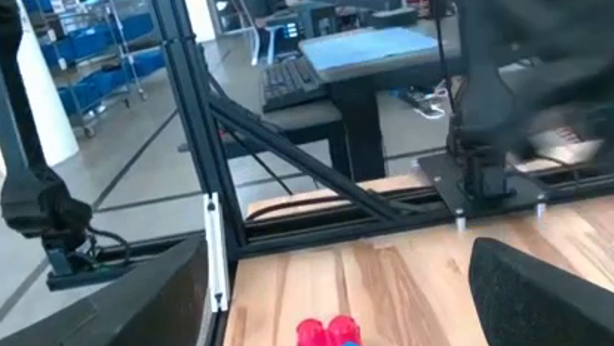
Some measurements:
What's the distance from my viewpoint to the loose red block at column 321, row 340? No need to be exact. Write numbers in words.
Forty-six centimetres

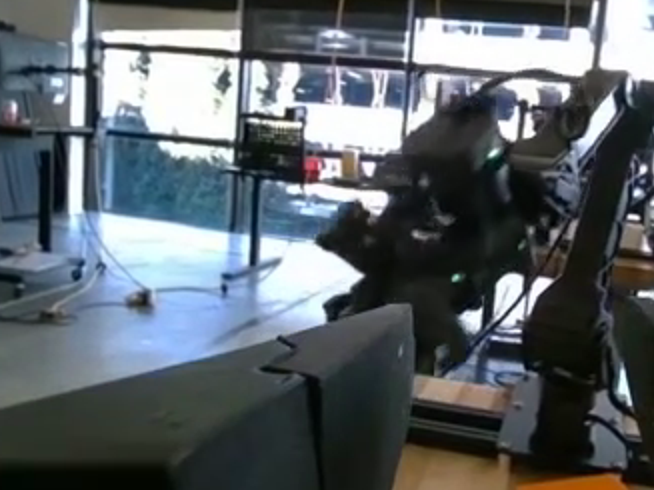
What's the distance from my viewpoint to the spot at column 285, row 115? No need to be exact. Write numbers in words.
Four hundred twenty-eight centimetres

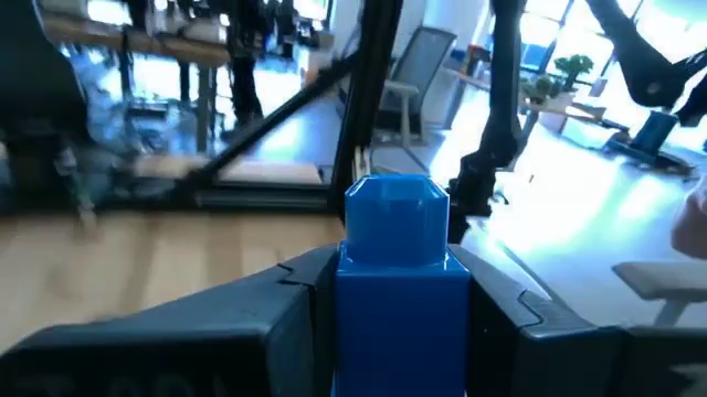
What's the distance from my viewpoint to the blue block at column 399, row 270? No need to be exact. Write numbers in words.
Eight centimetres

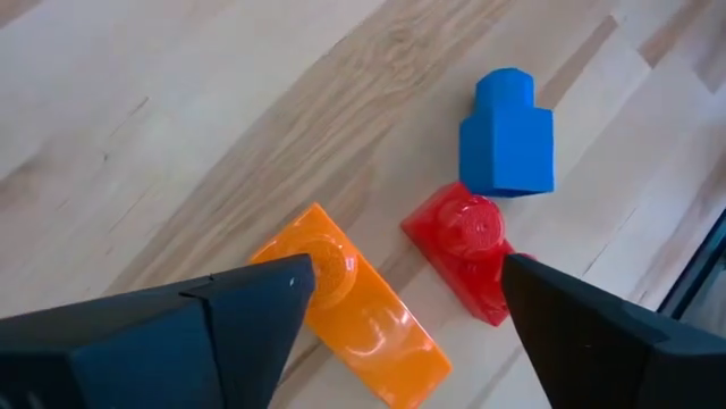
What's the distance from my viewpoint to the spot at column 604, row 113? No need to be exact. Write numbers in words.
Twenty centimetres

